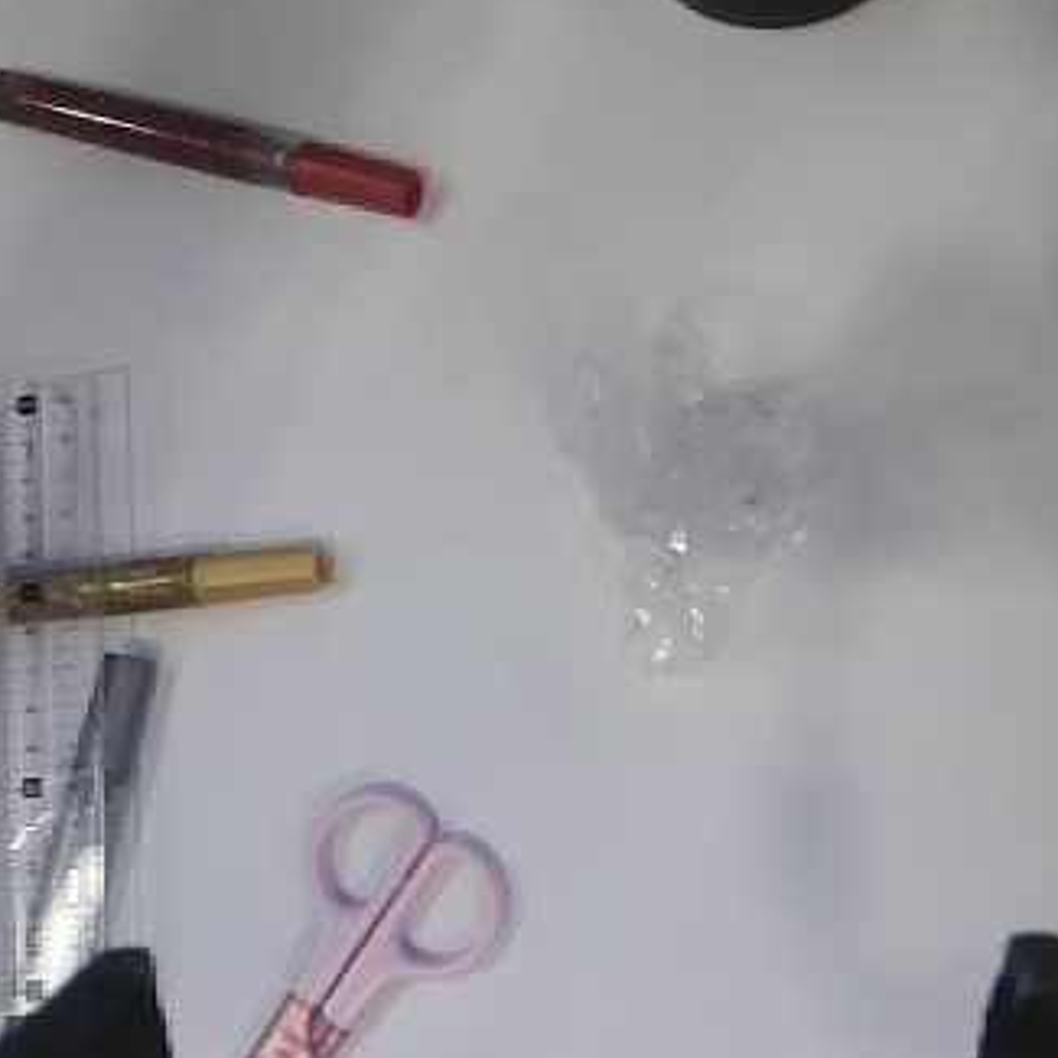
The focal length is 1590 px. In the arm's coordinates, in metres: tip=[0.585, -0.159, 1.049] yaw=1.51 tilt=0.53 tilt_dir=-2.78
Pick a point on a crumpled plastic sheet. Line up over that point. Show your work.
Crumpled plastic sheet: at (691, 493)
Where the gripper would land: (801, 820)
Offset right in the picture ≈ -0.026 m
Offset up in the picture ≈ 0.079 m
Picture right, in the arm's axes = (cos(yaw), sin(yaw)) = (cos(1.51), sin(1.51)) = (0.061, 0.998)
Picture up, in the arm's axes = (-sin(yaw), cos(yaw)) = (-0.998, 0.061)
Move = offset right × picture right + offset up × picture up = -0.026 × (0.061, 0.998) + 0.079 × (-0.998, 0.061) = (-0.080, -0.021) m
New position = tip + move = (0.585, -0.159) + (-0.080, -0.021) = (0.505, -0.180) m
Length of the move = √((-0.080)² + (-0.021)²) = 0.083 m
Lined up already (within 0.02 m)? 0.083 ≥ 0.02, so no
